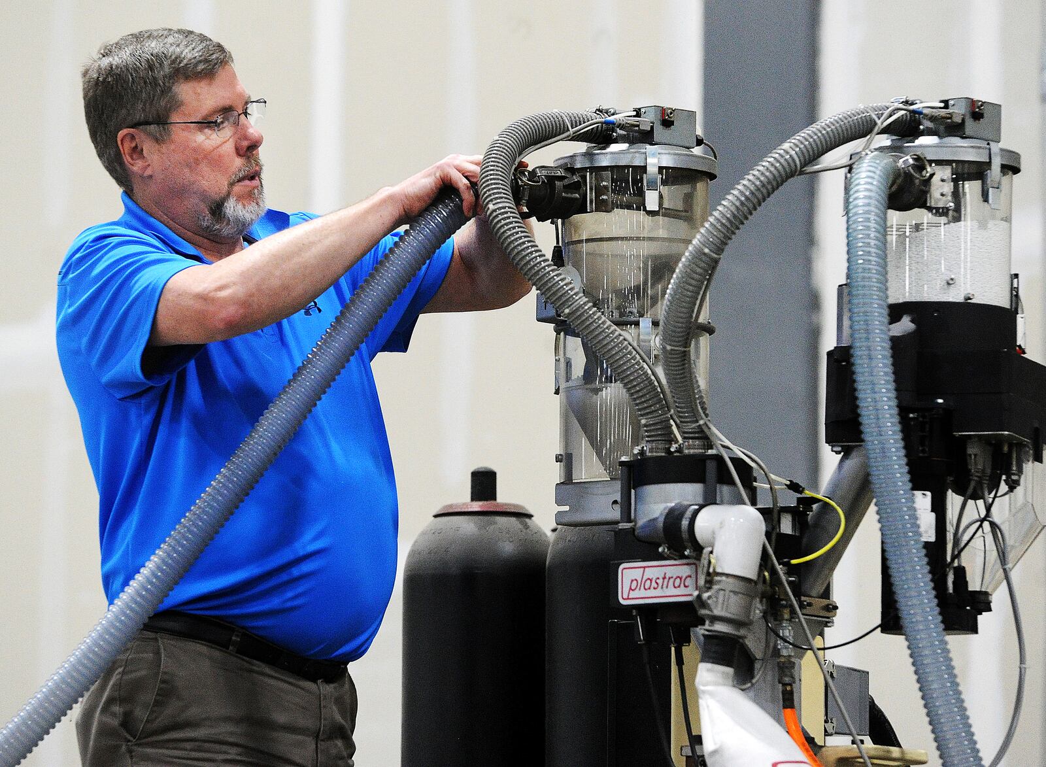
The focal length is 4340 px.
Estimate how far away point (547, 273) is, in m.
4.898
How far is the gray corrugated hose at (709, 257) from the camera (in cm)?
483.3
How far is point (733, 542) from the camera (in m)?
4.714
